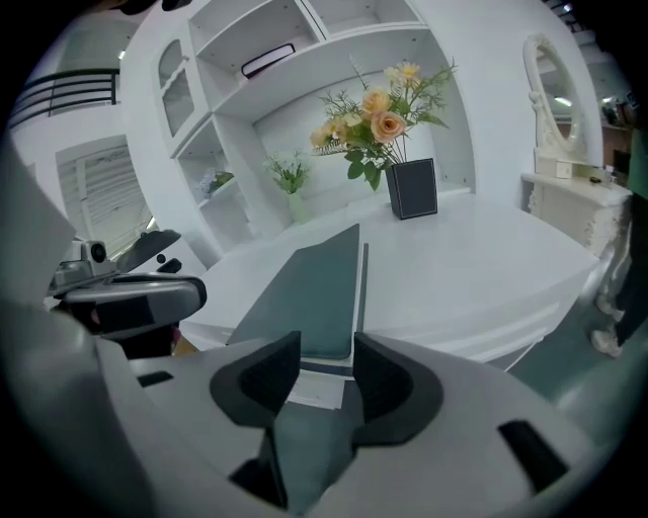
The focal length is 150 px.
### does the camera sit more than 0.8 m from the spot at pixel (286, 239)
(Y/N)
N

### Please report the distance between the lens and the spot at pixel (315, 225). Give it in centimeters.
Roughly 53 cm

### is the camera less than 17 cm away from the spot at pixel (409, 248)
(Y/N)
N

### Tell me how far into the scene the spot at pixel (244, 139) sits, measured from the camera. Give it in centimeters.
Roughly 46 cm

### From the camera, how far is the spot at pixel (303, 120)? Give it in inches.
Roughly 20 in

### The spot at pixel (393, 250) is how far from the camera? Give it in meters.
Roughly 0.24 m

